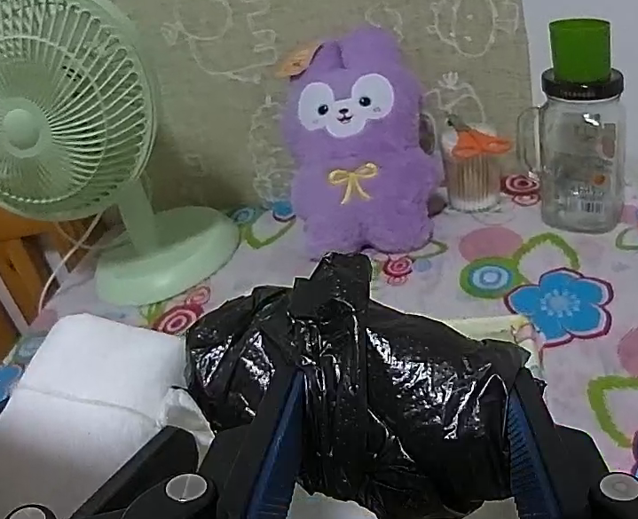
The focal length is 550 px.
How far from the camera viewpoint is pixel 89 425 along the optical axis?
139 mm

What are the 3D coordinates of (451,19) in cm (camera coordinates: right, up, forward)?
(12.9, 24.5, 50.7)

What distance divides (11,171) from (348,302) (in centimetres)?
41.2

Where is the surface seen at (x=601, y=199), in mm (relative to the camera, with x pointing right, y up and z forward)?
(240, 52, 422)

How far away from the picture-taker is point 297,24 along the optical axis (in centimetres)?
53.9

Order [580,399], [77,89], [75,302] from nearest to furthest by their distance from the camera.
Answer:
[580,399]
[77,89]
[75,302]

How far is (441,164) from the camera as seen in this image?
51.3cm

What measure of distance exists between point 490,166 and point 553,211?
8.0cm

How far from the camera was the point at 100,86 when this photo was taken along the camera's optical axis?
15.21 inches

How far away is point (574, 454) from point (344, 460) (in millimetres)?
50

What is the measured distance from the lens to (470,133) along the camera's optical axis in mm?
494

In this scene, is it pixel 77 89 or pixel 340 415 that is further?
pixel 77 89

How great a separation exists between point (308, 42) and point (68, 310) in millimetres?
385

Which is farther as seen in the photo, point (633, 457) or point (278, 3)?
point (278, 3)

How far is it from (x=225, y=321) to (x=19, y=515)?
3.35 inches

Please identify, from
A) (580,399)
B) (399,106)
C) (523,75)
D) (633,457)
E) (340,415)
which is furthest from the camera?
(523,75)

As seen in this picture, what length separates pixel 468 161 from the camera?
1.642ft

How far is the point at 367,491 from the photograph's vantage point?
0.112m

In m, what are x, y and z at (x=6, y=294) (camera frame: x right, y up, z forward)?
(-0.543, -0.063, 0.833)

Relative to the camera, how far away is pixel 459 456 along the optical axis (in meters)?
0.103

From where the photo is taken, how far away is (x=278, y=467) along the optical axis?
9.2 centimetres

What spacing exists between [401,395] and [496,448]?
2.2 centimetres
